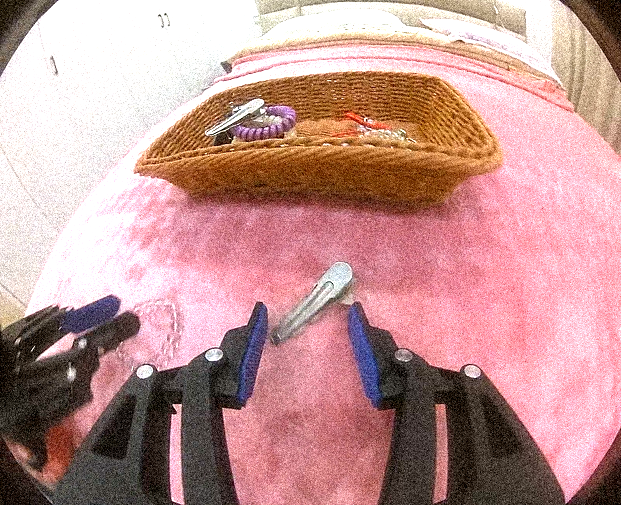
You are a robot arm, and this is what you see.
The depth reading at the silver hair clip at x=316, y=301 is 0.123 m.
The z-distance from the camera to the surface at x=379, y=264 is 0.135 m.
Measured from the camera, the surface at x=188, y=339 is 0.123 m away.
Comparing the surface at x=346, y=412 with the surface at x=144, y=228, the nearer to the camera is the surface at x=346, y=412.
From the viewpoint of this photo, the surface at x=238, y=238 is 0.165 m away.
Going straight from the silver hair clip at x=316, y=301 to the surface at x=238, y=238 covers 0.077 m.
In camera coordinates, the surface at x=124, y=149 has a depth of 0.886 m.
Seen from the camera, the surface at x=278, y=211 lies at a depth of 0.173 m.
